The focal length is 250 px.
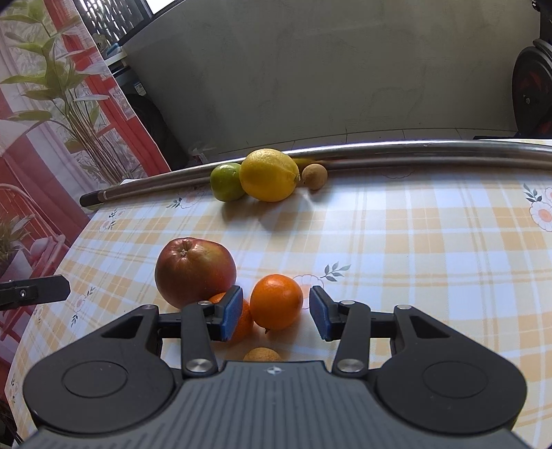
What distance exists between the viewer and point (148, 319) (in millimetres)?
74

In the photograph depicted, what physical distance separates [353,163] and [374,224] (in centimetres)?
8.3

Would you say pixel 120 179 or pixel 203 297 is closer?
pixel 203 297

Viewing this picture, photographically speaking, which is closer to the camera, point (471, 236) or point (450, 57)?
point (471, 236)

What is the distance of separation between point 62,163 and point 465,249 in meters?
0.994

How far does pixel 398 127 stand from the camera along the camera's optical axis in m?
1.137

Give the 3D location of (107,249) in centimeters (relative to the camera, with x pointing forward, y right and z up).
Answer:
(34.9, -26.7, -3.4)

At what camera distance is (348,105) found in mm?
1144

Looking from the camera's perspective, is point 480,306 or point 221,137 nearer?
point 480,306

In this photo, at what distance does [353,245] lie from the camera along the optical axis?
20.5 centimetres

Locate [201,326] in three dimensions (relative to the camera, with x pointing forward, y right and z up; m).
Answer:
(0.075, -0.023, -0.031)

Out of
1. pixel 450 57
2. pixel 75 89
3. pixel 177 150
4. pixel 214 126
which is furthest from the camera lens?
pixel 177 150

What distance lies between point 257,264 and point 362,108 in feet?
3.906

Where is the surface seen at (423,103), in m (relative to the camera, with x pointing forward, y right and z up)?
(0.983, 0.717, 0.599)

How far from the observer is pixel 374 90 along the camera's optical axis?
1036mm

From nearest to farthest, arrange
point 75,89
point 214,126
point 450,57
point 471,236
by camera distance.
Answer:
1. point 471,236
2. point 75,89
3. point 450,57
4. point 214,126

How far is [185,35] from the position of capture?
1.039 metres

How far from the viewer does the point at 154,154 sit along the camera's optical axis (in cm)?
91.3

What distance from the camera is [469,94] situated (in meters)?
0.830

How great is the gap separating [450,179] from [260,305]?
0.213 meters

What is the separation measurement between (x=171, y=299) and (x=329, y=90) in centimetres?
123.2

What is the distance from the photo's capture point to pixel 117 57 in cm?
108.3

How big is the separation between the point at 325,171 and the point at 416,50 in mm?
1073
